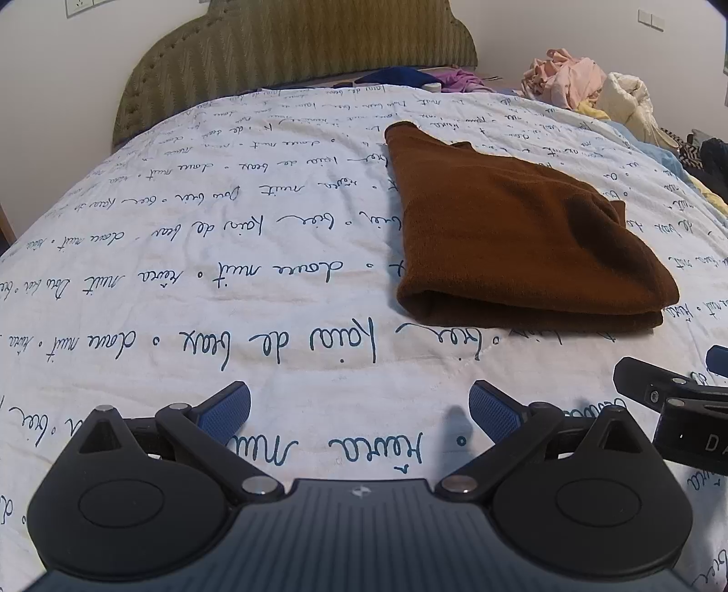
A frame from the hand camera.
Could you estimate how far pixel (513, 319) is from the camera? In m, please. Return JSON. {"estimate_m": 0.198}
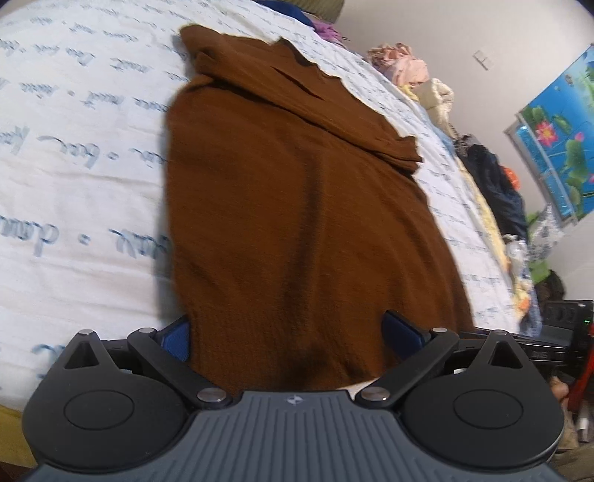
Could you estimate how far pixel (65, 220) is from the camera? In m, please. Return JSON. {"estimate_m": 0.115}
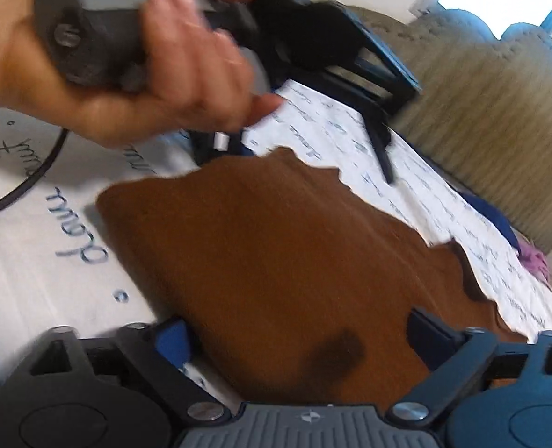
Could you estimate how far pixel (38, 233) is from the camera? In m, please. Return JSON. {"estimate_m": 0.126}
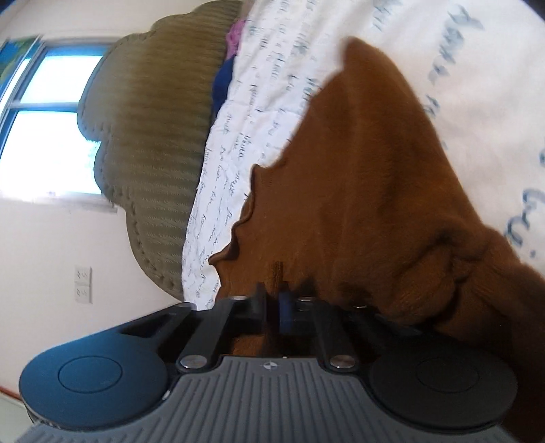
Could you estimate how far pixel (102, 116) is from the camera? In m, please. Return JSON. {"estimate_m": 1.026}
